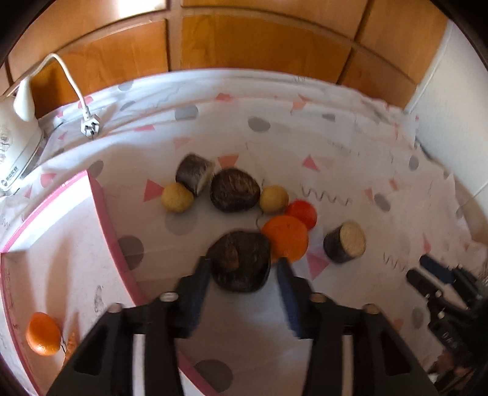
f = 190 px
[request] Is the dark brown round fruit @ (234, 191) less than 9 cm in width?
(A) Yes
(B) No
[reply] A
[request] What is the camera-frame offset (left/right, up/down, forward/back) of the dark brown round fruit @ (234, 191) relative to the tomato @ (300, 209)?
(A) left 5.7 cm, up 1.5 cm, back 0.1 cm
(B) right 5.7 cm, up 1.5 cm, back 0.1 cm
[reply] A
